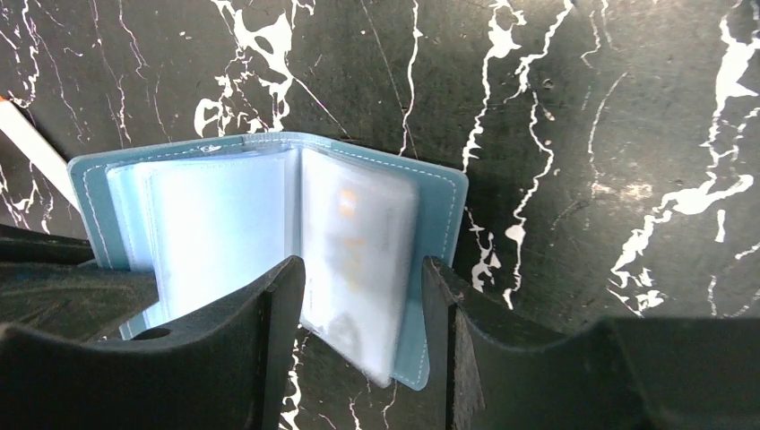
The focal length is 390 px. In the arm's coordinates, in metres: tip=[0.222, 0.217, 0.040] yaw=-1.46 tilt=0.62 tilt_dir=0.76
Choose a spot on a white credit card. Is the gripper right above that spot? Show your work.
White credit card: at (359, 201)
Where the gripper would land: (370, 253)
Offset right in the picture: about -0.005 m
Offset up in the picture: about 0.022 m
Picture right, in the arm's axes = (cos(yaw), sin(yaw)) = (cos(-1.46), sin(-1.46)) = (0.111, -0.994)
Picture up, in the arm's axes = (-sin(yaw), cos(yaw)) = (0.994, 0.111)
Move = offset right * picture right + offset up * picture up = -0.005 * (0.111, -0.994) + 0.022 * (0.994, 0.111) = (0.021, 0.007) m
Goal = tip + move = (0.222, 0.217) + (0.021, 0.007) = (0.243, 0.224) m
Distance to move = sqrt(0.021^2 + 0.007^2) = 0.022 m
Lined up (within 0.02 m)? 0.022 >= 0.02, so no
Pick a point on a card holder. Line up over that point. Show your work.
Card holder: at (210, 206)
Where the gripper would land: (370, 253)
Offset right in the picture: about -0.057 m
Offset up in the picture: about 0.020 m
Picture right, in the arm's axes = (cos(yaw), sin(yaw)) = (cos(-1.46), sin(-1.46)) = (0.111, -0.994)
Picture up, in the arm's axes = (-sin(yaw), cos(yaw)) = (0.994, 0.111)
Move = offset right * picture right + offset up * picture up = -0.057 * (0.111, -0.994) + 0.020 * (0.994, 0.111) = (0.014, 0.059) m
Goal = tip + move = (0.222, 0.217) + (0.014, 0.059) = (0.236, 0.276) m
Distance to move = sqrt(0.014^2 + 0.059^2) = 0.061 m
Lined up before the move (within 0.02 m)? 0.061 >= 0.02, so no
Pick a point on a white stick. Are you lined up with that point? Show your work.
White stick: at (22, 133)
Where the gripper would land: (370, 253)
Offset right in the picture: about -0.226 m
Offset up in the picture: about 0.033 m
Picture right, in the arm's axes = (cos(yaw), sin(yaw)) = (cos(-1.46), sin(-1.46)) = (0.111, -0.994)
Picture up, in the arm's axes = (-sin(yaw), cos(yaw)) = (0.994, 0.111)
Move = offset right * picture right + offset up * picture up = -0.226 * (0.111, -0.994) + 0.033 * (0.994, 0.111) = (0.008, 0.228) m
Goal = tip + move = (0.222, 0.217) + (0.008, 0.228) = (0.230, 0.445) m
Distance to move = sqrt(0.008^2 + 0.228^2) = 0.228 m
Lined up (within 0.02 m)? 0.228 >= 0.02, so no
